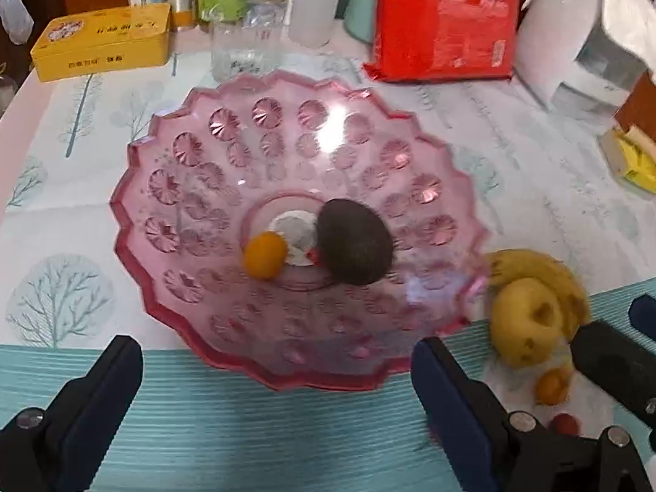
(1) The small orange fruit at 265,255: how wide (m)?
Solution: Maybe 0.032 m.
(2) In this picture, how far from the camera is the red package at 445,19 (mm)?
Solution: The depth is 392 mm.
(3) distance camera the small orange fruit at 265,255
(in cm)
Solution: That's 27.6 cm.
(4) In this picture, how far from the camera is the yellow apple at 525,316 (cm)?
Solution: Maybe 24.5 cm.
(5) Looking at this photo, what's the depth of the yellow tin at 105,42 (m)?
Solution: 0.390 m.
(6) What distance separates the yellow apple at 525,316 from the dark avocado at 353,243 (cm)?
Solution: The distance is about 15.3 cm.
